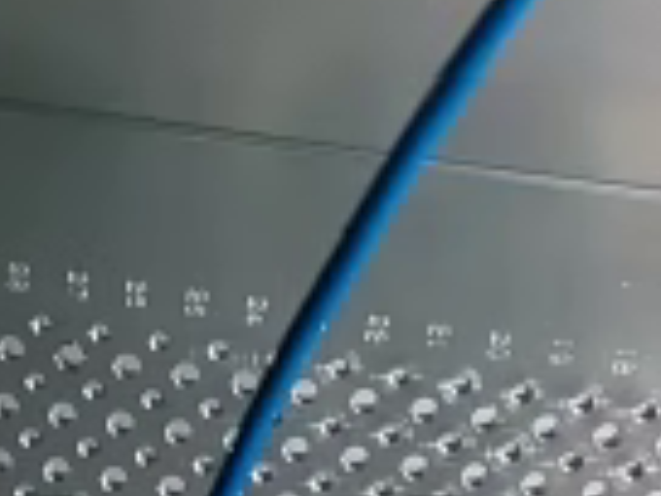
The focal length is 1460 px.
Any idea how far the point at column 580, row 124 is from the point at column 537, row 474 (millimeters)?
115 mm.
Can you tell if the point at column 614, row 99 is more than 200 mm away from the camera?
Yes.
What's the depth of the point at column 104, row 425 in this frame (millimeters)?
485 mm.
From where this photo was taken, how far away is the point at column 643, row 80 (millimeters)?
465 mm.
